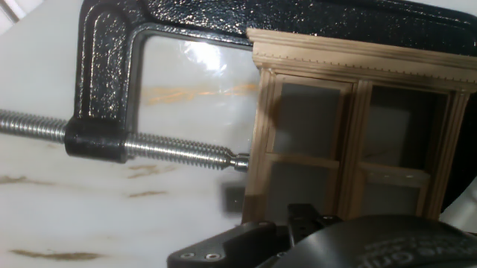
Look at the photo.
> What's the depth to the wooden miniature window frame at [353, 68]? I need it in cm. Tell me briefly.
I'd estimate 21.4 centimetres.
